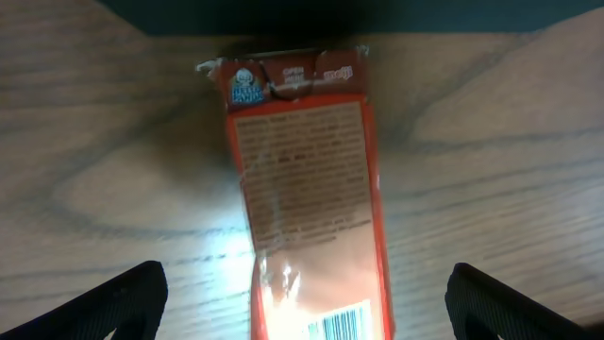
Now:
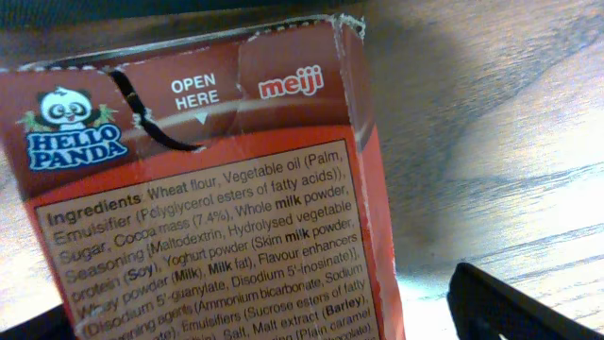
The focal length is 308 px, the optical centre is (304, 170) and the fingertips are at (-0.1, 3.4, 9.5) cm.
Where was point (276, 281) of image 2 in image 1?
[325, 164]
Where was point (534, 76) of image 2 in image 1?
[460, 84]
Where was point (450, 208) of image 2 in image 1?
[413, 159]
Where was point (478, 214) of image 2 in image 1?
[429, 164]
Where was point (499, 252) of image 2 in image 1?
[440, 188]
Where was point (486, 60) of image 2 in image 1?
[433, 73]
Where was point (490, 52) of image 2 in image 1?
[435, 68]
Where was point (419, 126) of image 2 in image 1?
[395, 108]
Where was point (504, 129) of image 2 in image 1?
[443, 114]
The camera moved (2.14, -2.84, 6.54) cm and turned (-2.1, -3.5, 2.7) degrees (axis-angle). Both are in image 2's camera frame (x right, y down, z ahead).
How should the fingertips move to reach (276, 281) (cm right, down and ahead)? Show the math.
Match in image 1: (325, 164)
Lens distortion: small
Corrected for the turn = (325, 164) rotated by (2.1, 3.5, -2.7) degrees = (343, 151)
Shift in y = 151 - 281 = -130 px
Pixels from centre = 151 - 170 = -19 px
Depth = (focal length * move down - pixels from centre * move ahead) / shift = (308 * (-2.84) - (-19) * 6.54) / (-130) = (-874.72 - (-124.26)) / (-130) = -750.46 / (-130) = 5.8 cm
Right of the camera = (x - centre x) * depth / focal length = (276 - 304) * 5.8 / 308 = -0.5 cm
Down from the camera = (y - centre y) * depth / focal length = (281 - 170) * 5.8 / 308 = 2.1 cm
From the fingertips = (right, down, depth) - fingertips = (-0.5, 2.1, 5.8) - (-0.1, 3.4, 9.5) = (-0.4, -1.3, -3.7) cm
Between the fingers? no
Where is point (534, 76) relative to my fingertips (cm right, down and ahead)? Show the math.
Match in image 1: (460, 84)
Lens distortion: small
Corrected for the turn = (460, 84) rotated by (2.1, 3.5, -2.7) degrees = (482, 60)
Shift in x = 482 - 534 = -52 px
Pixels from centre = 482 - 304 = 178 px
Depth = (focal length * move right - pixels from centre * move ahead) / shift = (308 * 2.14 - 178 * 6.54) / (-52) = (659.12 - 1164.12) / (-52) = -505 / (-52) = 9.7 cm
Right of the camera = (x - centre x) * depth / focal length = (534 - 304) * 9.7 / 308 = 7.2 cm
Down from the camera = (y - centre y) * depth / focal length = (76 - 170) * 9.7 / 308 = -3.0 cm
From the fingertips = (right, down, depth) - fingertips = (7.2, -3.0, 9.7) - (-0.1, 3.4, 9.5) = (7.3, -6.4, 0.2) cm
Between the fingers? no
